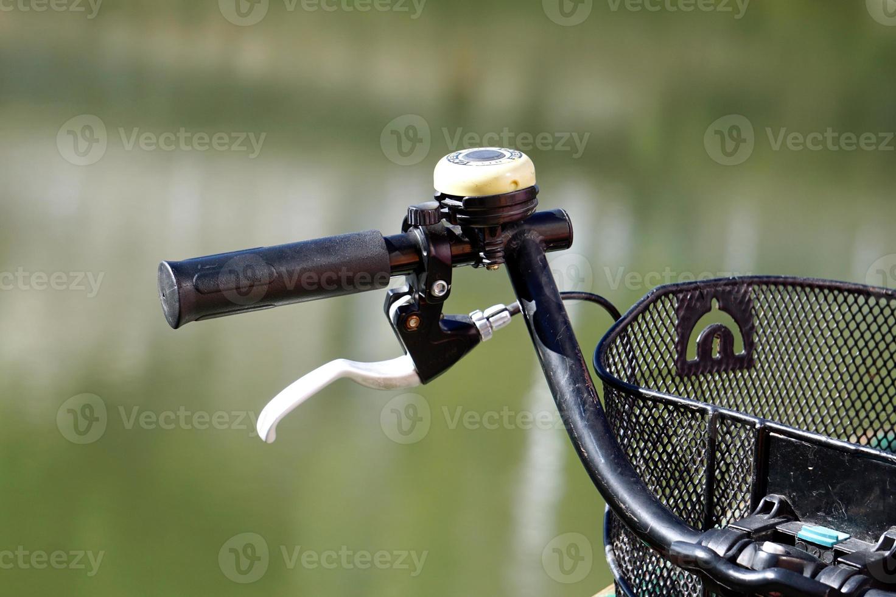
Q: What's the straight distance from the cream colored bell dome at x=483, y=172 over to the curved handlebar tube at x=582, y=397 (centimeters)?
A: My estimate is 12.9 cm.
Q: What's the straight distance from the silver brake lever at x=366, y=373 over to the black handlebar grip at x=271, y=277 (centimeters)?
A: My estimate is 8.8 cm.
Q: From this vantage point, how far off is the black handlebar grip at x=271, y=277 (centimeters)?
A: 63.1 cm.
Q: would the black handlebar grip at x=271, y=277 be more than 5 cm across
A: No.
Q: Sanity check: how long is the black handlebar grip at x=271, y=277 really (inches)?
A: Roughly 4.6 in.
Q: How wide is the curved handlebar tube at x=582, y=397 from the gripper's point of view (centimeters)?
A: Maybe 2.1 cm.
